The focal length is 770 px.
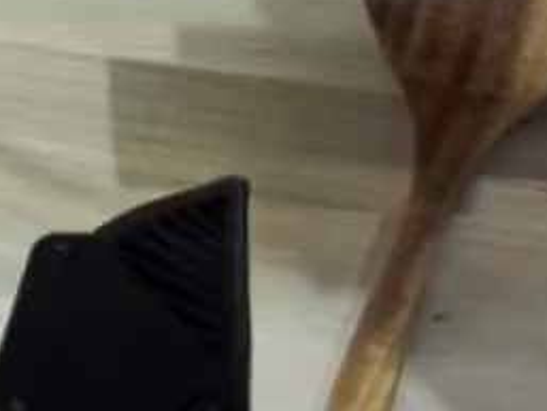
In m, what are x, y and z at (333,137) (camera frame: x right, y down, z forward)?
(0.017, -0.020, 0.226)

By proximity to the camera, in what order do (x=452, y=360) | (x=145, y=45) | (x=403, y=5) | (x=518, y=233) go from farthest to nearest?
(x=452, y=360)
(x=518, y=233)
(x=145, y=45)
(x=403, y=5)

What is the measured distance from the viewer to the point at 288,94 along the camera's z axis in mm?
220

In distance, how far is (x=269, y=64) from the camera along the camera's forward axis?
21.6cm

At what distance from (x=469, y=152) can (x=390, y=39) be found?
0.127 feet

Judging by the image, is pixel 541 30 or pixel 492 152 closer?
pixel 541 30

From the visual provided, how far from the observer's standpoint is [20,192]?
244 millimetres

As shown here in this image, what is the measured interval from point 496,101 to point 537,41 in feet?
0.059

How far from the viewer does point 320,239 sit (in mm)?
244

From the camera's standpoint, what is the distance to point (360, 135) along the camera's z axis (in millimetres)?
225

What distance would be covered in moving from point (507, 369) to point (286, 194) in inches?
3.85

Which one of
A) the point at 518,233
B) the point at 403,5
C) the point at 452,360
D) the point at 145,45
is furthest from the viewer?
the point at 452,360

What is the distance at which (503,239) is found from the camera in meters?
0.239

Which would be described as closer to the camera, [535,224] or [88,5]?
[88,5]

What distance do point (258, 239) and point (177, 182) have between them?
32mm

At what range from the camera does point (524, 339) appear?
258mm

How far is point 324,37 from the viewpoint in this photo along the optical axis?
211mm

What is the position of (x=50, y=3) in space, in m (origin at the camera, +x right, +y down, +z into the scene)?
(-0.062, -0.056, 0.212)

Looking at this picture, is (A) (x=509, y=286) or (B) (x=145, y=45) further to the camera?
(A) (x=509, y=286)

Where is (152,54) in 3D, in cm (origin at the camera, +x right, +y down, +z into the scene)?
(-3.5, -4.3, 21.7)

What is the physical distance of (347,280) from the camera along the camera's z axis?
251 mm

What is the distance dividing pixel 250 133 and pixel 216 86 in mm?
17
